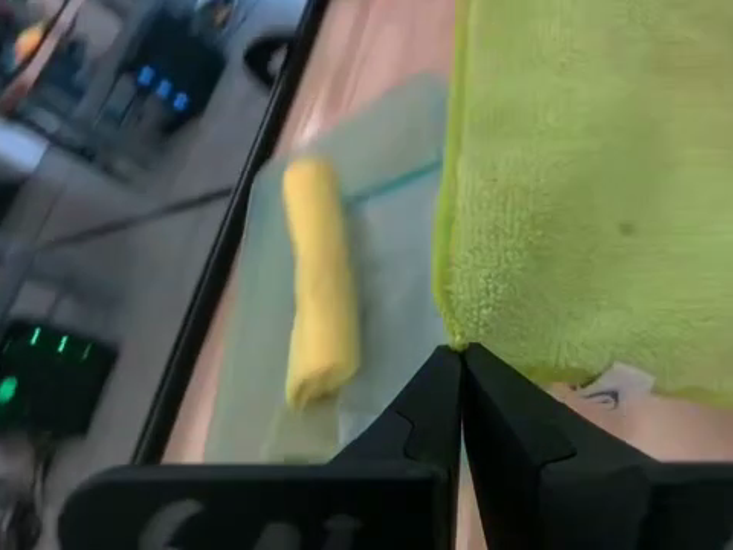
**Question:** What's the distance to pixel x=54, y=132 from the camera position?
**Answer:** The estimated depth of pixel x=54, y=132 from the camera is 3.156 meters.

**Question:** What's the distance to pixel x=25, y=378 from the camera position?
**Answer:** The estimated depth of pixel x=25, y=378 from the camera is 2.442 meters.

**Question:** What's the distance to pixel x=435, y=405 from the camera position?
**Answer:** The estimated depth of pixel x=435, y=405 from the camera is 0.073 meters.

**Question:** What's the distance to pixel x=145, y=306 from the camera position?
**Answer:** The estimated depth of pixel x=145, y=306 from the camera is 2.700 meters.

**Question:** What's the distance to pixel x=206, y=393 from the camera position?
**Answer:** The estimated depth of pixel x=206, y=393 from the camera is 0.464 meters.

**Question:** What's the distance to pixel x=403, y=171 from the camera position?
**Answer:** The estimated depth of pixel x=403, y=171 from the camera is 0.331 meters.

